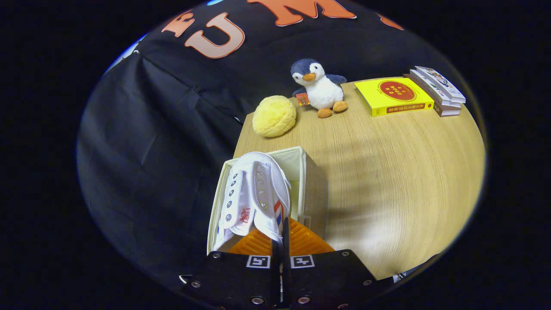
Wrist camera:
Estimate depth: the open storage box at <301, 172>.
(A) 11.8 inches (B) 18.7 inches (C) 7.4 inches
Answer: (C) 7.4 inches
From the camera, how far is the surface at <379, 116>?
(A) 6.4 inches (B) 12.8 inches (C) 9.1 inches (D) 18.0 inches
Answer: (B) 12.8 inches
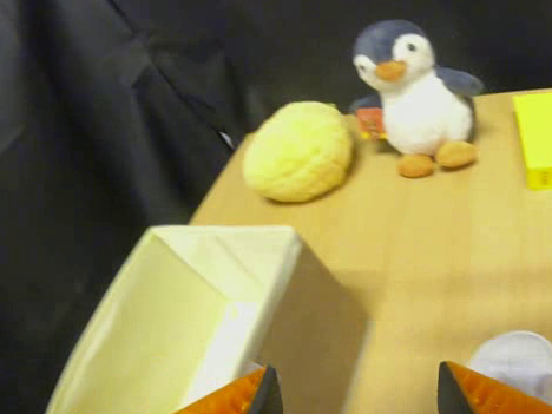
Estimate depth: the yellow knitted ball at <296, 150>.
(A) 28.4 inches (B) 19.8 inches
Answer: (B) 19.8 inches
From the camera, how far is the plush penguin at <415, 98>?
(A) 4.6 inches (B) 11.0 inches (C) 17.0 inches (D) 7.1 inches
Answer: (C) 17.0 inches
